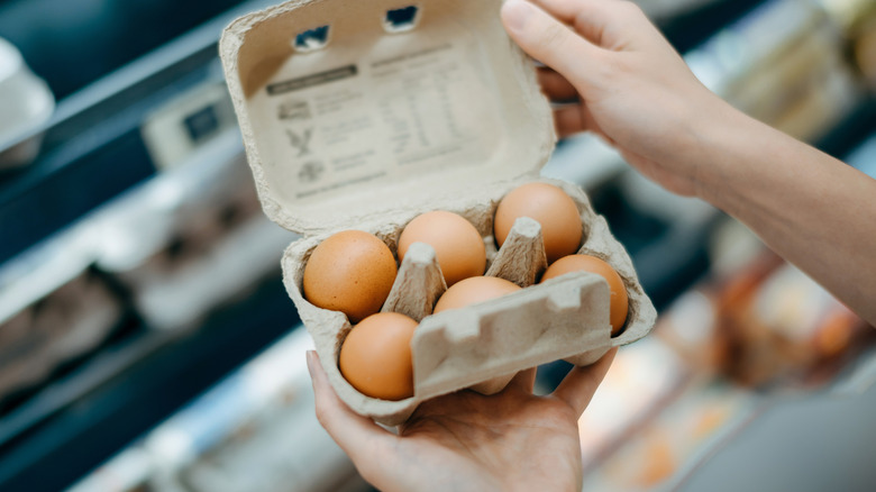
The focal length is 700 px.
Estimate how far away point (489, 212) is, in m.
0.373
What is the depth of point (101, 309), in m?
0.431
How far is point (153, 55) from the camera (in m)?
0.431
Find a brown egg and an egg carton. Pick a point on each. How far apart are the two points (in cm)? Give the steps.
Brown egg: pixel (349, 274), depth ≈ 32.4 cm
Egg carton: pixel (485, 324), depth ≈ 28.6 cm
Gap across the image ≈ 6.3 cm
Depth gap = 32.4 - 28.6 = 3.8 cm
Straight-line distance = sqrt(gap across the image^2 + depth gap^2) = sqrt(6.3^2 + 3.8^2) = 7.4 cm
